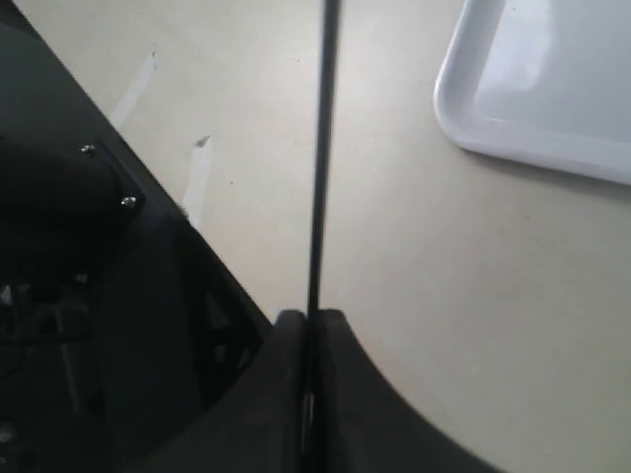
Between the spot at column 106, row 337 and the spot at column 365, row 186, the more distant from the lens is the spot at column 106, row 337.
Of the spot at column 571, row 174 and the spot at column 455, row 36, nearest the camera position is the spot at column 571, row 174.
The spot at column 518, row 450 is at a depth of 20.7 cm.
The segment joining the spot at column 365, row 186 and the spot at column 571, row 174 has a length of 10.1 cm.
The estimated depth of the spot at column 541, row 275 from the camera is 21.5 cm.
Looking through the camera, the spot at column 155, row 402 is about 33.2 cm away.
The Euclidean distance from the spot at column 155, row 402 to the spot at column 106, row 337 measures 6.3 cm.
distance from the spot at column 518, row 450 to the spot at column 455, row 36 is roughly 19.6 cm
